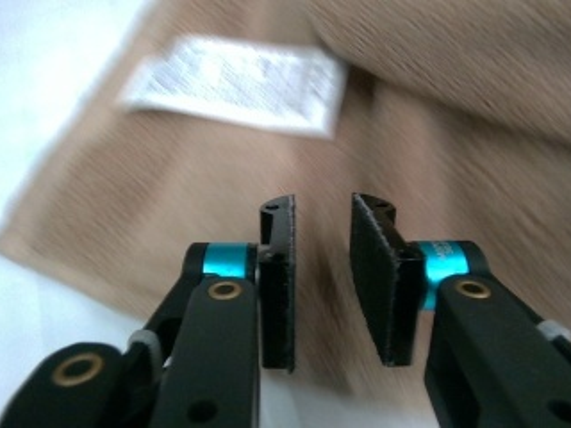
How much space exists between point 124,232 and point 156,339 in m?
0.090

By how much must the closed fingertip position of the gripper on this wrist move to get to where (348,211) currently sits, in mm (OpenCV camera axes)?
(12, -9, 13)

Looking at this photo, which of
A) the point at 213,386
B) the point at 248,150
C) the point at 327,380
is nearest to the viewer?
the point at 213,386

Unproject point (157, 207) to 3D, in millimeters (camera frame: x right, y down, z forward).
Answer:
(-48, -2, 147)

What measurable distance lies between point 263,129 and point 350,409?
0.104 metres

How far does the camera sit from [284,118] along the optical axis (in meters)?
0.153

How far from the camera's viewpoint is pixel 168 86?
162 millimetres

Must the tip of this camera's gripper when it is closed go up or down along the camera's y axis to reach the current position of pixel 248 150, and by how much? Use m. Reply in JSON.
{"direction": "up", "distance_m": 0.033}

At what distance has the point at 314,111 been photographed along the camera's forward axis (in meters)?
0.152

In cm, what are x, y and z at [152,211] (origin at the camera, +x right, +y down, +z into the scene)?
(-5.0, -0.1, 14.6)

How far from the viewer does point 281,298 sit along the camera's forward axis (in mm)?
77

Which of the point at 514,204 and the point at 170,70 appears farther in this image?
the point at 170,70

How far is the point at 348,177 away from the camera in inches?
5.25

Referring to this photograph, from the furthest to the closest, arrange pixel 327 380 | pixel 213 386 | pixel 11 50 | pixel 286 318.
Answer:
1. pixel 11 50
2. pixel 327 380
3. pixel 286 318
4. pixel 213 386

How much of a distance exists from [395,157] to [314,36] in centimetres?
6.8

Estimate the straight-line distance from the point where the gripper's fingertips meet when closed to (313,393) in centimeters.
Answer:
4.7

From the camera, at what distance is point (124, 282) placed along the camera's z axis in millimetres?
128

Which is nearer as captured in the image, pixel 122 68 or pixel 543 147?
pixel 543 147

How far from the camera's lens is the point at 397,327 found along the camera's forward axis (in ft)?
0.259

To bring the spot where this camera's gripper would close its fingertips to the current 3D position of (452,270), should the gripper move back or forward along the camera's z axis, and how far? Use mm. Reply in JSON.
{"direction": "back", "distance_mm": 36}

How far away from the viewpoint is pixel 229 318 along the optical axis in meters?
0.063

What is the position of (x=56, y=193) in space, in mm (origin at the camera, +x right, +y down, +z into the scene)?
(-90, -8, 150)

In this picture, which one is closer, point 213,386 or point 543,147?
point 213,386

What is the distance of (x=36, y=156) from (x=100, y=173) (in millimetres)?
32

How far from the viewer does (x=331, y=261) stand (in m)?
0.119

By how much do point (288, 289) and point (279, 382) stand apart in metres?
0.057

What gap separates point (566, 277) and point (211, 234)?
0.117 m
